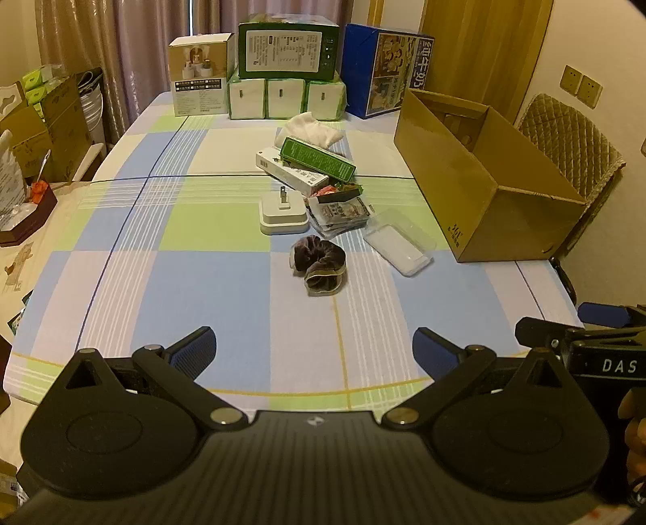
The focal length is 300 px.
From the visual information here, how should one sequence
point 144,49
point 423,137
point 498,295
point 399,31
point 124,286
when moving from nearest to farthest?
point 124,286, point 498,295, point 423,137, point 399,31, point 144,49

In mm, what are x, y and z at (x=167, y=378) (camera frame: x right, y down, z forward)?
(-42, 34, 73)

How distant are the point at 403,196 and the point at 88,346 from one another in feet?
1.613

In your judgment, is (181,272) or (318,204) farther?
(318,204)

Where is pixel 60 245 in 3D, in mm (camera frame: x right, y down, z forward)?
(-385, -16, 334)

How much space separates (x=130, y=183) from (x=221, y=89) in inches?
11.76

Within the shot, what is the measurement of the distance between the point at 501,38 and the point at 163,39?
5.013ft

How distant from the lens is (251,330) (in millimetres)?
294

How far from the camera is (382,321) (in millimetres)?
315

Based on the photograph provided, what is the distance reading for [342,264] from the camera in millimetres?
325

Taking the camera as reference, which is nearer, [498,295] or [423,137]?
[498,295]

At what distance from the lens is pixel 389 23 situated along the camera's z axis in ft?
2.701

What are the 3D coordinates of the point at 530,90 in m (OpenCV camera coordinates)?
(0.798, -0.614, 0.776)

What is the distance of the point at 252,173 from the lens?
47.5 cm

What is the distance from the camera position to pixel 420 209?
456 mm

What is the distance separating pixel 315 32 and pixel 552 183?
519 mm

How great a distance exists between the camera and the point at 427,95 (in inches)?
19.92

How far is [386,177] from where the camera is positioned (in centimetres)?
50.6

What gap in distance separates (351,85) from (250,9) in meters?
1.048

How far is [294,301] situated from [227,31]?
1523 mm

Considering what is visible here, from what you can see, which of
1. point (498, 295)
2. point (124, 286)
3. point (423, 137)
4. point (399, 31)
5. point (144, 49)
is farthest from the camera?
point (144, 49)

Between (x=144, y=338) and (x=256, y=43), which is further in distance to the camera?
(x=256, y=43)

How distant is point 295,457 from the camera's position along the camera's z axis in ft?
0.158
